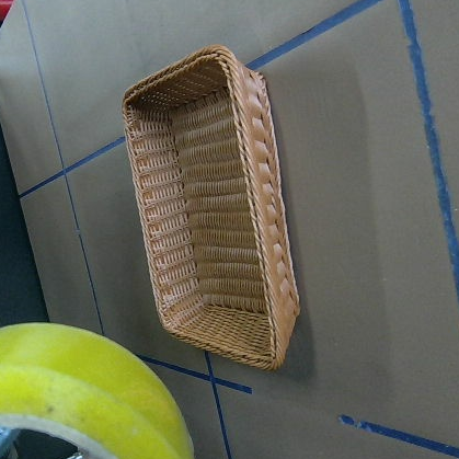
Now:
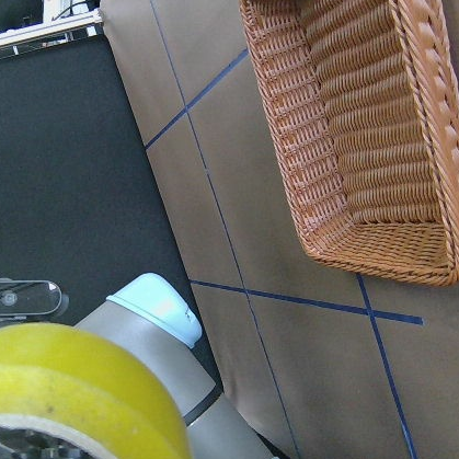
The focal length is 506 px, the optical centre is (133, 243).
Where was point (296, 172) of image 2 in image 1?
[159, 255]
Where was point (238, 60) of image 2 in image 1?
[116, 144]
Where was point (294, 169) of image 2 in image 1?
[157, 252]
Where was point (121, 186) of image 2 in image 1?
out of view
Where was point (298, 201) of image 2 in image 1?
[159, 280]
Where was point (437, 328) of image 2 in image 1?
[262, 398]
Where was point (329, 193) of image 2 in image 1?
[185, 276]
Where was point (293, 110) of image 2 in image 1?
[160, 202]
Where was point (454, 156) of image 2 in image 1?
[279, 268]
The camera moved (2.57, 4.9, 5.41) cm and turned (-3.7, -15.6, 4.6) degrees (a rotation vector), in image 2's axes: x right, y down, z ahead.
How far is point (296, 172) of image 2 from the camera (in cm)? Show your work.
Same point in image 1: (159, 255)
Lens distortion: small
Corrected for the turn = (159, 255) rotated by (3.7, 15.6, -4.6) degrees = (302, 214)
Disparity in y = 214 - 172 = 42 px
Pixels from centre = 214 - 243 = -29 px
Depth = (focal length * move down - pixels from centre * move ahead) / disparity = (506 * 4.9 - (-29) * 5.41) / 42 = (2479.4 - (-156.89)) / 42 = 2636.29 / 42 = 62.8 cm
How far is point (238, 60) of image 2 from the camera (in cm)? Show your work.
Same point in image 1: (116, 144)
Lens distortion: small
Corrected for the turn = (116, 144) rotated by (3.7, 15.6, -4.6) degrees = (247, 102)
Disparity in y = 102 - 60 = 42 px
Pixels from centre = 102 - 243 = -141 px
Depth = (focal length * move down - pixels from centre * move ahead) / disparity = (506 * 4.9 - (-141) * 5.41) / 42 = (2479.4 - (-762.81)) / 42 = 3242.21 / 42 = 77.2 cm
